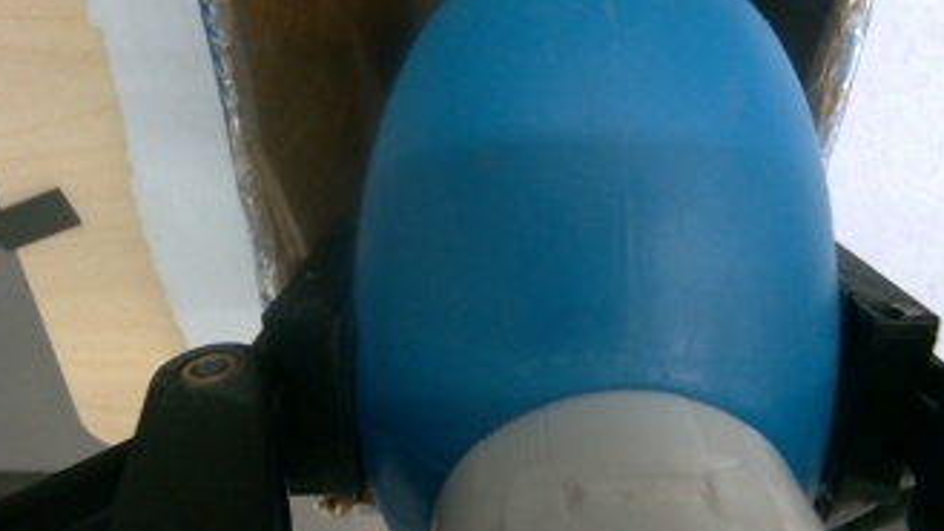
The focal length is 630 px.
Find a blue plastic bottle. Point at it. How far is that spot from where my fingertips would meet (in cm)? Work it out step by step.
Where the fingertips would meet: pixel (555, 248), depth ≈ 11.4 cm
Blue plastic bottle: pixel (598, 256), depth ≈ 6.7 cm
Forward = object depth - fingertip depth = 6.7 - 11.4 = -4.7 cm
Right of the fingertips ≈ 0.1 cm
Down from the fingertips ≈ -0.2 cm
Distance = sqrt(forward^2 + right^2 + down^2) = sqrt((-4.7)^2 + 0.1^2 + (-0.2)^2) = 4.7 cm
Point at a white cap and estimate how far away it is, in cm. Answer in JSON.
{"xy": [581, 472], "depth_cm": 5.2}
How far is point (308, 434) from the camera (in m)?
0.076
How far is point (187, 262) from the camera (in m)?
0.305
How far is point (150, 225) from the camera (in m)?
0.299
